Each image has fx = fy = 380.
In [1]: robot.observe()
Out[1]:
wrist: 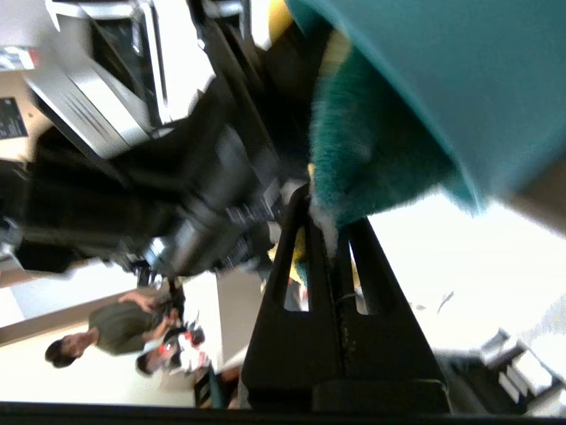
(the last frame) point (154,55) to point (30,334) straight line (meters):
3.1
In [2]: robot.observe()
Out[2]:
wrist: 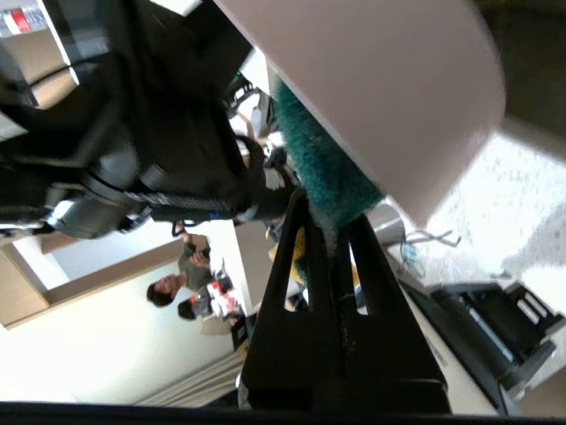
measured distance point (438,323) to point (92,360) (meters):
4.3
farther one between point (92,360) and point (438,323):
point (92,360)
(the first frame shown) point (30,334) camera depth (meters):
3.2
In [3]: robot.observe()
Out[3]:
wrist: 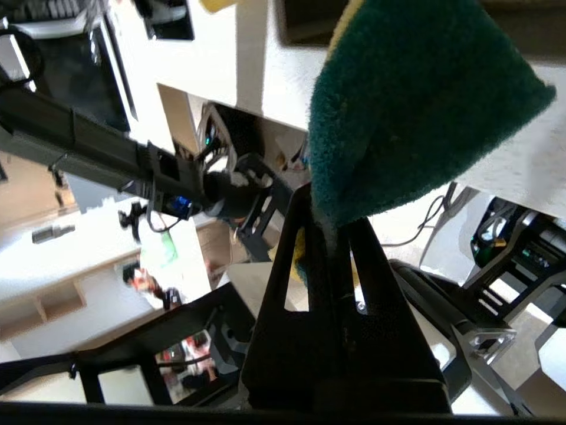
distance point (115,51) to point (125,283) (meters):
4.3
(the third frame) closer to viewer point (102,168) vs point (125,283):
point (102,168)
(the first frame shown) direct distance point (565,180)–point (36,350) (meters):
4.0
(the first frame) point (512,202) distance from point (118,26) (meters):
1.2
